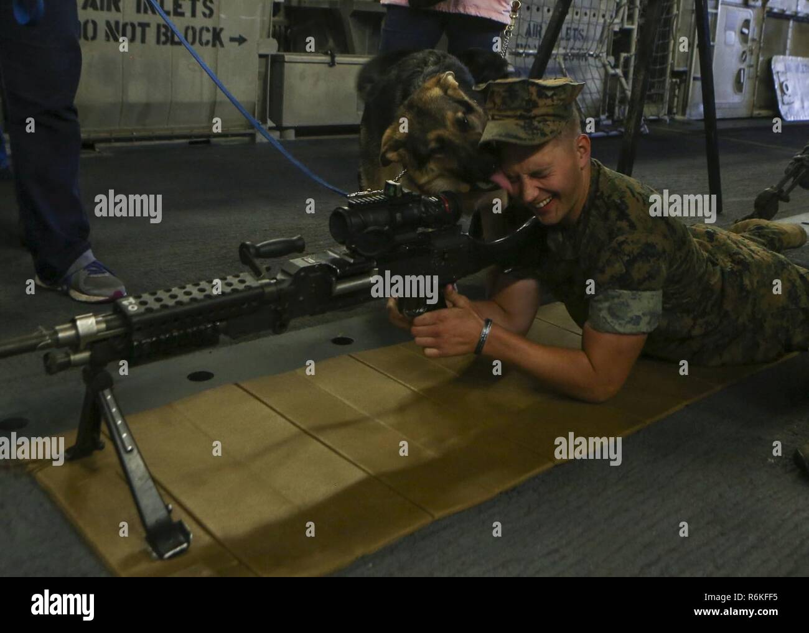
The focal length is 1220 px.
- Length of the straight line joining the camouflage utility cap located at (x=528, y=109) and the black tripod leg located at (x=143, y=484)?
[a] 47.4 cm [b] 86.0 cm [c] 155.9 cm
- [b]
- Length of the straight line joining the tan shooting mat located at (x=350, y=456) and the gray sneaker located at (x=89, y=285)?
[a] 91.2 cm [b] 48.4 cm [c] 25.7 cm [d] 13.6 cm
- [a]
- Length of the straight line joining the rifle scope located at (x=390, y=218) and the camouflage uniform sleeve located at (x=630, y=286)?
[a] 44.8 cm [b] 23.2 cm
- [a]
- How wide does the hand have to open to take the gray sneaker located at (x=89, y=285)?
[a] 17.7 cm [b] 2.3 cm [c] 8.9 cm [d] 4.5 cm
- [c]
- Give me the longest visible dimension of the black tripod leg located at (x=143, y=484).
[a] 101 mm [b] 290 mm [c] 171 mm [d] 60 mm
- [b]
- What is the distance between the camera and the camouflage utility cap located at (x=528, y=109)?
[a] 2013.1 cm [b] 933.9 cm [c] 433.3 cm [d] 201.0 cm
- [d]
